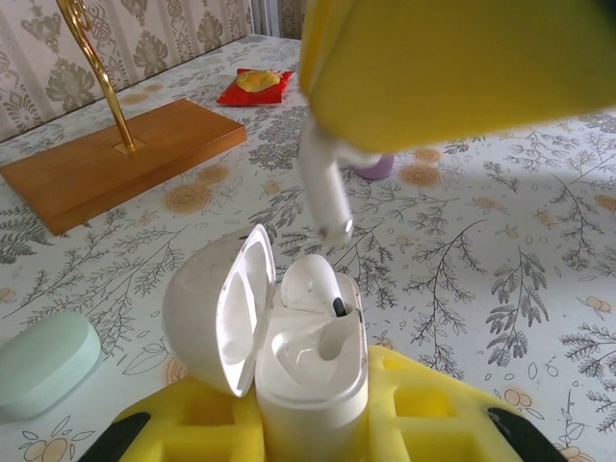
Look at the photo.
The position of the red packet at pixel (255, 87), relative to the white charging case at pixel (50, 356) in the camera's left/right, up/down and forward/back directions, is 65 millimetres right, 260 millimetres up and 301 millimetres forward.
If the gold stand at pixel (71, 182) were picked up and set down at the red packet, it would have traveled across the image to the right.
In the image, the earbud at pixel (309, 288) is, relative to the gold stand at pixel (71, 182), on the right.
Looking at the image, the earbud is positioned relative to the gold stand at pixel (71, 182) in this vertical direction: down.
With the earbud as reference, camera depth of the white charging case at pixel (50, 356): farther.
Pushing the earbud to the gold stand at pixel (71, 182) moves it, in depth from the camera, farther
